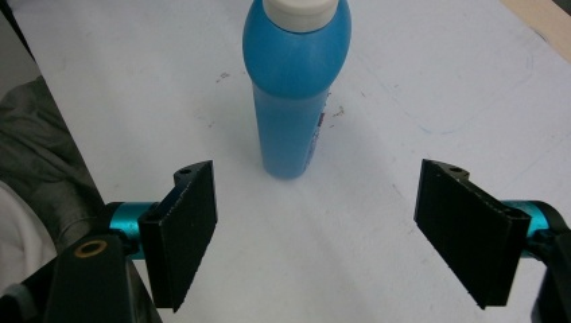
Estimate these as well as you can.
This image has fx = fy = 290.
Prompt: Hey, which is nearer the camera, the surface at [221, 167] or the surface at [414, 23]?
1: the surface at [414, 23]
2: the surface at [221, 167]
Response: 2

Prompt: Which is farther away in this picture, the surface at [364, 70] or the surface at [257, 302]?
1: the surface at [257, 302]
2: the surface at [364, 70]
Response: 2

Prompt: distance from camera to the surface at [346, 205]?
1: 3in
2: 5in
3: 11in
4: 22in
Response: 3

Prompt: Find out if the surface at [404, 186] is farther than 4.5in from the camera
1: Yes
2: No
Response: 1

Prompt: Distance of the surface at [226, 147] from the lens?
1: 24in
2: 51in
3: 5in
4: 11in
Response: 4

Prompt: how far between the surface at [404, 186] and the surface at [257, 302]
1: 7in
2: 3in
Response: 1

